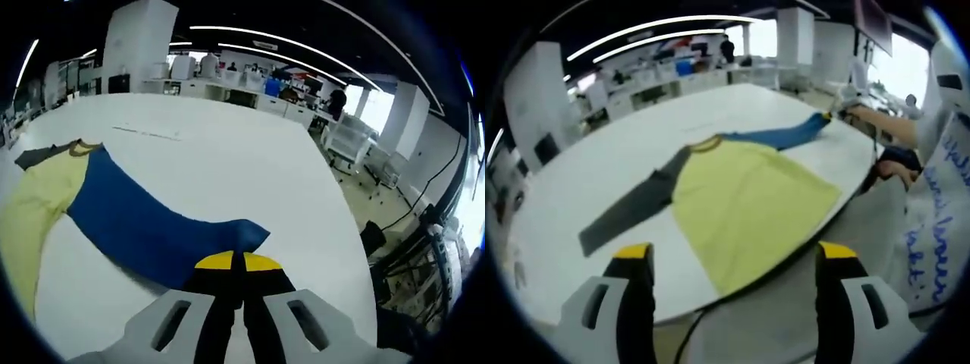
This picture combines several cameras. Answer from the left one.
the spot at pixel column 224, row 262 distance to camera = 0.090 m
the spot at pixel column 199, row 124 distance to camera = 0.512 m
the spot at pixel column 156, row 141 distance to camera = 0.369 m
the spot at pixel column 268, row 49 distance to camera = 4.680 m
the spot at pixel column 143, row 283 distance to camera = 0.129 m
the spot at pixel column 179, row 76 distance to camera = 1.929 m
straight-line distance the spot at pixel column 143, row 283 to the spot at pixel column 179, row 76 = 2.615 m
